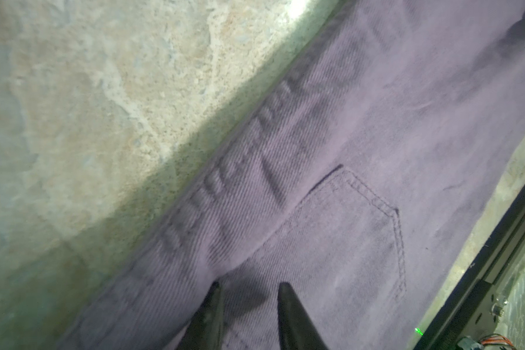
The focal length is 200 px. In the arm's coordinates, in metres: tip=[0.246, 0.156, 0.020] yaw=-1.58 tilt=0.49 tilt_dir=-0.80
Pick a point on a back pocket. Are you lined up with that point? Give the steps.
Back pocket: at (334, 250)
Where the gripper would land: (248, 284)
Offset right in the image ≈ 0.053 m
Offset up in the image ≈ 0.006 m
Image right, in the arm's axes = (cos(yaw), sin(yaw)) = (cos(-1.58), sin(-1.58)) = (-0.009, -1.000)
Image up, in the arm's axes = (-sin(yaw), cos(yaw)) = (1.000, -0.009)
Move = offset right × image right + offset up × image up = 0.053 × (-0.009, -1.000) + 0.006 × (1.000, -0.009) = (0.006, -0.053) m
New position = tip + move = (0.246, 0.156) + (0.006, -0.053) = (0.252, 0.103) m
Length of the move = √(0.006² + (-0.053)²) = 0.053 m
Lined up (within 0.02 m)? 0.053 ≥ 0.02, so no
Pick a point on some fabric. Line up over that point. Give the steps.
Fabric: at (338, 199)
Where the gripper would land: (248, 284)
Offset right in the image ≈ 0.053 m
Offset up in the image ≈ 0.035 m
Image right, in the arm's axes = (cos(yaw), sin(yaw)) = (cos(-1.58), sin(-1.58)) = (-0.009, -1.000)
Image up, in the arm's axes = (-sin(yaw), cos(yaw)) = (1.000, -0.009)
Move = offset right × image right + offset up × image up = 0.053 × (-0.009, -1.000) + 0.035 × (1.000, -0.009) = (0.035, -0.053) m
New position = tip + move = (0.246, 0.156) + (0.035, -0.053) = (0.281, 0.103) m
Length of the move = √(0.035² + (-0.053)²) = 0.064 m
Lined up before moving (within 0.02 m)? 0.064 ≥ 0.02, so no
